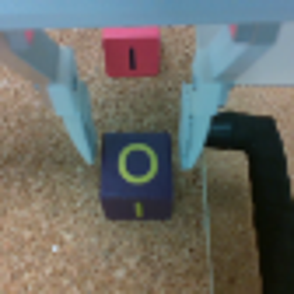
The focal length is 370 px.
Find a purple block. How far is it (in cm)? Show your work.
Pixel: (138, 183)
Edges: (103, 176), (169, 176)
Size in pixels = 169 − 103 = 66 px
Actual size ≈ 3.1 cm
Depth = focal length × actual size / size in pixels = 370 × 3.1 / 66 = 17.4 cm
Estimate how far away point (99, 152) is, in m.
0.22
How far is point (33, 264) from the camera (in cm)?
18.7
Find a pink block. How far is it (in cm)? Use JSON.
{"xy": [134, 50], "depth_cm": 22.5}
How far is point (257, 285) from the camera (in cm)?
39.2
